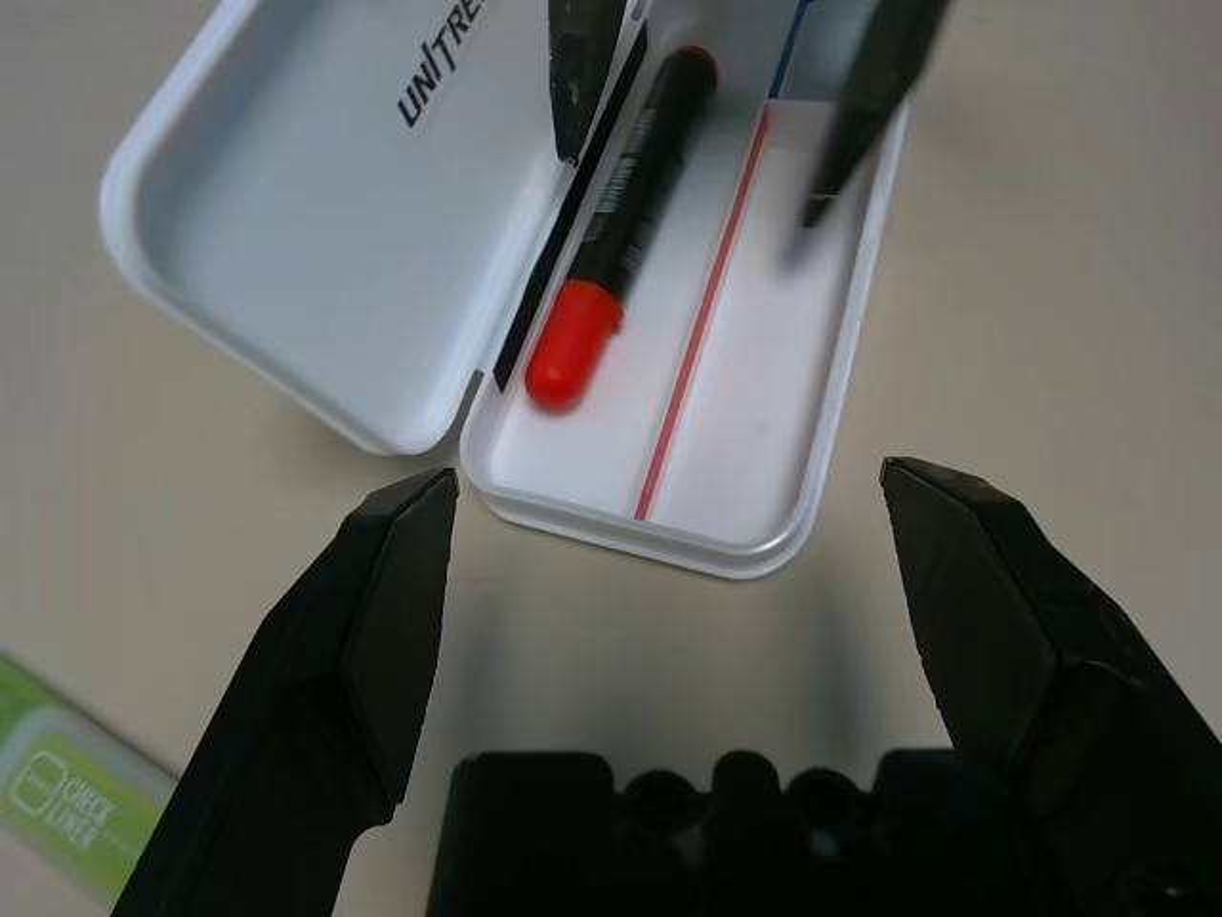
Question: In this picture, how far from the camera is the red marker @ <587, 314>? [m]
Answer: I'd estimate 0.192 m.

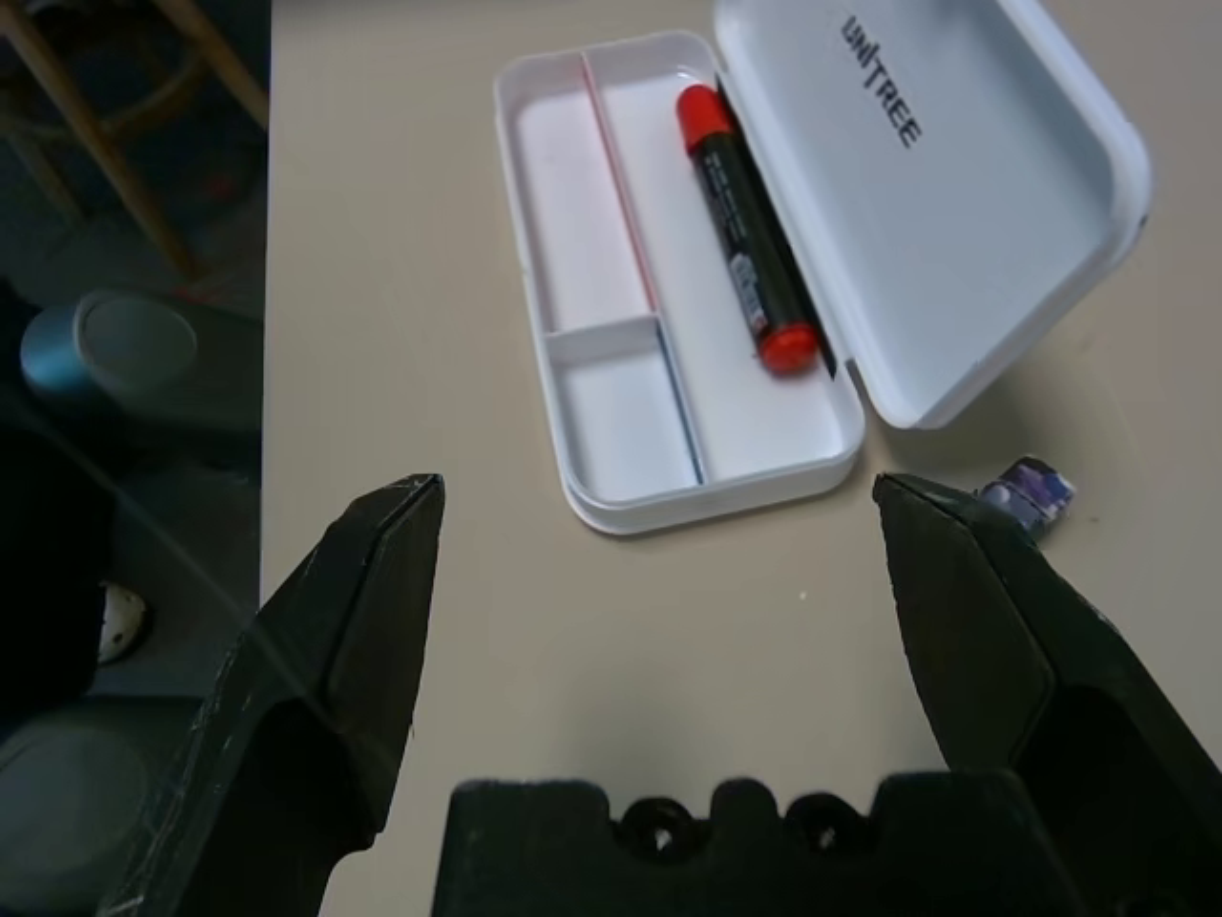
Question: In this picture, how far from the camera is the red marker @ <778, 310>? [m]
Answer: I'd estimate 0.229 m.

